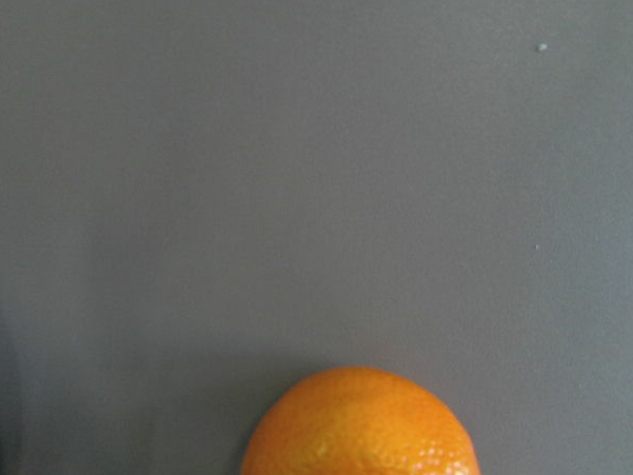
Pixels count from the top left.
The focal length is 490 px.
Operator: how far apart point (339, 462) and point (596, 268)
In inches, please. Just the number.
Robot: 4.7
Operator: how far away is point (251, 201) from point (414, 18)
In inches, please. Just the number.
Robot: 3.6
Operator: Is point (596, 268) at less than 20 inches from the camera? Write 1 for yes and 0 for no.
Robot: 1
Operator: Say whether point (507, 280) is located less than 3.1 inches from the camera that shot this. Write 1 for yes and 0 for no.
Robot: 0
Operator: Depth of point (289, 365) from the viewer, in inches? Just the number.
Robot: 7.2
Operator: Which is closer to the camera if you compare point (339, 462) and point (414, 18)?
Robot: point (339, 462)
Operator: How far is point (289, 365) located from point (218, 396), in inches? Just the number.
Robot: 1.1
Operator: How far off is point (251, 201) from whoever took this picture, in inches? Just the number.
Robot: 7.2
